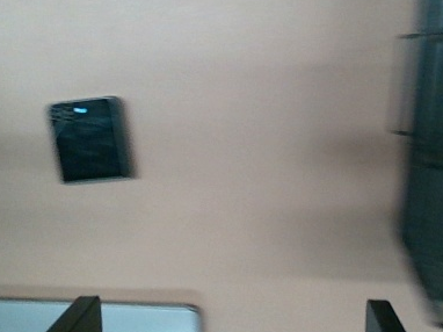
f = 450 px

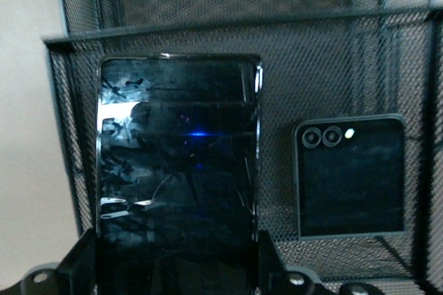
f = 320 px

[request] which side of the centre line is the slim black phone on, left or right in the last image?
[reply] Right
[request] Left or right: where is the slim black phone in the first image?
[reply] Left
